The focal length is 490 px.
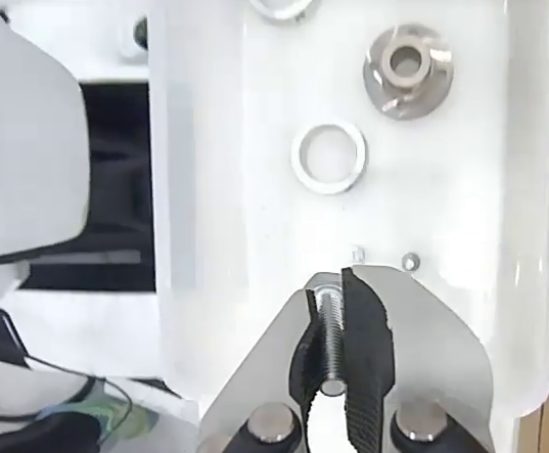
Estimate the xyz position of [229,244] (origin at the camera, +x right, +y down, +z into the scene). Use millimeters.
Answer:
(-34, 15, 357)

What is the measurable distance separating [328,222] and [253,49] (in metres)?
0.124

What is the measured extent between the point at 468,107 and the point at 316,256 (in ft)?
0.449

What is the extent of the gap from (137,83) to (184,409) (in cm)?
65.9

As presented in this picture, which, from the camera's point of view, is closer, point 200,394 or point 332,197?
point 200,394

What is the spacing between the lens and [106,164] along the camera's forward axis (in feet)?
2.830

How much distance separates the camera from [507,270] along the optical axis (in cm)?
28.9

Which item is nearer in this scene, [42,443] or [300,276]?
[300,276]

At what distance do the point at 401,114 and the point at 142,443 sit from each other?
1.097 m

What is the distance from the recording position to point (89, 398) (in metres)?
1.177

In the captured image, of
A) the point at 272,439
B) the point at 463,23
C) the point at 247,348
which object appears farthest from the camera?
the point at 247,348

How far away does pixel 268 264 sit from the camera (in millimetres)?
348

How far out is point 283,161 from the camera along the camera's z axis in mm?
345

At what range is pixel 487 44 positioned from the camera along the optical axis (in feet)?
0.980

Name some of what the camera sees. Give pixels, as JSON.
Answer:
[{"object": "bolt", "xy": [331, 337]}]

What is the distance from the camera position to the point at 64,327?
2.684ft

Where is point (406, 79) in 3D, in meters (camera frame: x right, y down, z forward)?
(0.074, -0.086, 0.294)

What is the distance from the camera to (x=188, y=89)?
0.288 m
